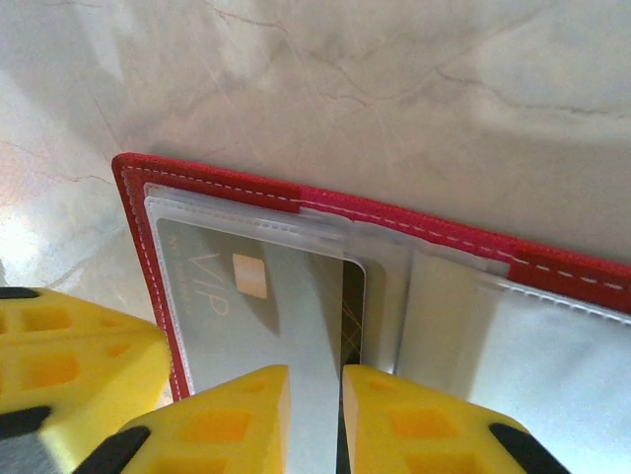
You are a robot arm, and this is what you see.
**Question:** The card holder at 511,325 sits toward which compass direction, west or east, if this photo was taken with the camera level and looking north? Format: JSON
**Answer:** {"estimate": "east"}

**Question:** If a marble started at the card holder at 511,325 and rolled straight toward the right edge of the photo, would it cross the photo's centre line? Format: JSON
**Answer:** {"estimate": "no"}

